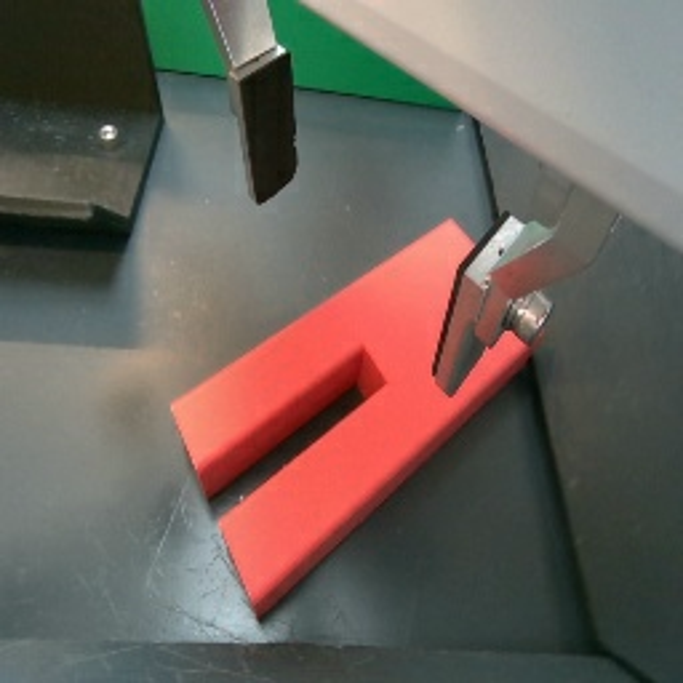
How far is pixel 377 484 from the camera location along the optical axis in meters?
0.149

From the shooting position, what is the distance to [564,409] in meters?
0.179

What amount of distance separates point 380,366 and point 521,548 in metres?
0.079

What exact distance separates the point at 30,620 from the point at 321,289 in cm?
15.3

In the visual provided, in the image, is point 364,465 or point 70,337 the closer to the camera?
point 364,465

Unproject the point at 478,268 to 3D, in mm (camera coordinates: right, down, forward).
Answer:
(39, -15, 111)

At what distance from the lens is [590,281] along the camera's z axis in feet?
0.620

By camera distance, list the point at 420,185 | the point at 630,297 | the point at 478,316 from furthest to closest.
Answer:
the point at 420,185 > the point at 630,297 > the point at 478,316

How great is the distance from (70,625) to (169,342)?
0.091 metres

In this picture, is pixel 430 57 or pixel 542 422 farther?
pixel 542 422

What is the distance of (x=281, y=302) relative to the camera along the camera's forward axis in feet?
0.688

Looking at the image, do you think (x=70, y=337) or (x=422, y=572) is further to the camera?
(x=70, y=337)

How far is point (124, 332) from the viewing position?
19.4cm

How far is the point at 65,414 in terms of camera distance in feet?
0.571

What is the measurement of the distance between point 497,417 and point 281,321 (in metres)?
0.108

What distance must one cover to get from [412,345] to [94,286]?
15.5 cm

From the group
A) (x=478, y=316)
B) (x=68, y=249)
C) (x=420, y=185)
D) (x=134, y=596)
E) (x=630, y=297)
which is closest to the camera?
(x=478, y=316)

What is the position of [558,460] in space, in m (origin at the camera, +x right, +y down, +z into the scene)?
(0.095, 0.038, 0.174)

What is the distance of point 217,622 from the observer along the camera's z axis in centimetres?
14.7

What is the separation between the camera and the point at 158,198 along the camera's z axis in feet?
0.766

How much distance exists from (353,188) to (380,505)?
0.145 meters

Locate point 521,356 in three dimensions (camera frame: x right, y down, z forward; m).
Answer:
(0.083, 0.005, 0.183)

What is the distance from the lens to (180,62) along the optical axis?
0.928ft
